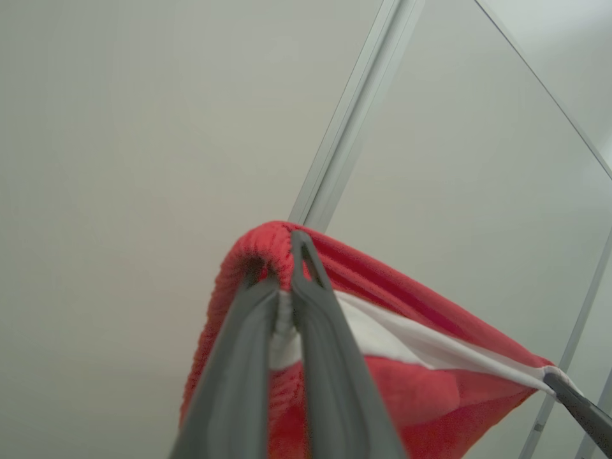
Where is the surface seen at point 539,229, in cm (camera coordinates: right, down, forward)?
(54.4, -0.1, 74.2)

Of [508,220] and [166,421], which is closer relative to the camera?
[166,421]

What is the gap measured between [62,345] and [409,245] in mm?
530

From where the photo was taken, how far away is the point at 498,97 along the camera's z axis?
608 mm

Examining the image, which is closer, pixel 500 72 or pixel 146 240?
pixel 146 240

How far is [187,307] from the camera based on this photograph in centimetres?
40.7

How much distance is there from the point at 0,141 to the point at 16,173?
0.123ft

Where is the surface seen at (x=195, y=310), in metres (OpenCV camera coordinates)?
(-0.148, 0.108, 0.413)

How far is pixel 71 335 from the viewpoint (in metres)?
0.35

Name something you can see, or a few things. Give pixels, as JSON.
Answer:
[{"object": "garment", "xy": [427, 395]}]

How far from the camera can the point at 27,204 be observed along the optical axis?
1.036ft

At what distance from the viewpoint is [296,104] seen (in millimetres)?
444

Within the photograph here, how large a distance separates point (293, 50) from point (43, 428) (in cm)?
57.4

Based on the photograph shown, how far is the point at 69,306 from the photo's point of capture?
13.54 inches

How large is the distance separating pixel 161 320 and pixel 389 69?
49.9cm

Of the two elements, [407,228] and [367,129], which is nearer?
[367,129]

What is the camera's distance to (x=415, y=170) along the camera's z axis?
0.55 metres

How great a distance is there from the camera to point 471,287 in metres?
0.66
